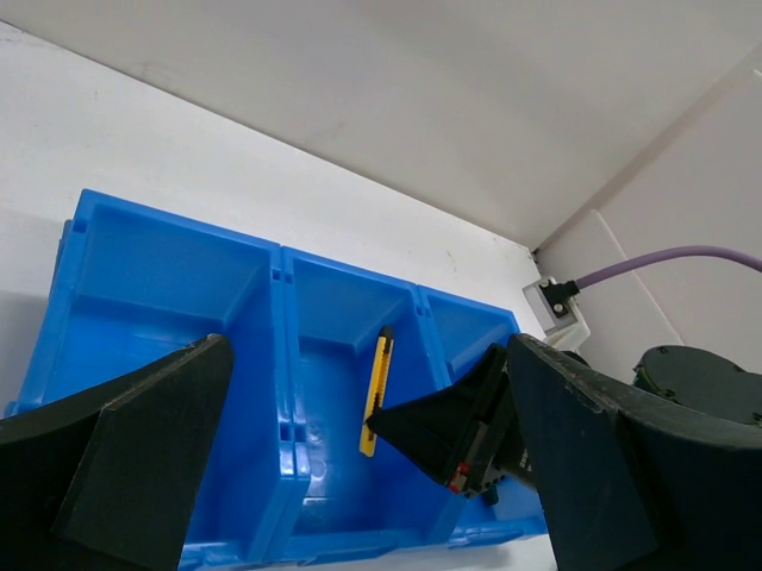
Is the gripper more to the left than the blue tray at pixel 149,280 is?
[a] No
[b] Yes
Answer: [a] No
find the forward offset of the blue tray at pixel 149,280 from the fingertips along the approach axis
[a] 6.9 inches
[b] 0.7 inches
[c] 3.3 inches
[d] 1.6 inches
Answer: [a] 6.9 inches
